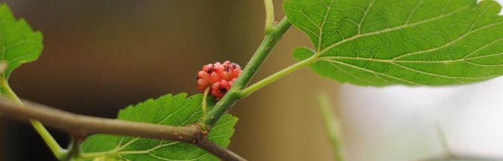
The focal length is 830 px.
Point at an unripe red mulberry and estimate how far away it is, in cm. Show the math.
Location: (218, 77)
Edges: (197, 85), (240, 69)
Apparent size = sqrt((240 - 197)^2 + (85 - 69)^2) = 46 px
True size ≈ 1.2 cm
Distance from the camera = focal length * true size / apparent size = 830 * 1.2 / 46 = 21.7 cm
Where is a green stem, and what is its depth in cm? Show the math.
Location: (247, 73)
Edges: (207, 124), (286, 18)
Apparent size = sqrt((286 - 207)^2 + (124 - 18)^2) = 132 px
True size ≈ 3.3 cm
Distance from the camera = focal length * true size / apparent size = 830 * 3.3 / 132 = 20.8 cm
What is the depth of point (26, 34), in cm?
21.5
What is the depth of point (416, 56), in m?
0.209
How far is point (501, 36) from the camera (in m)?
0.201
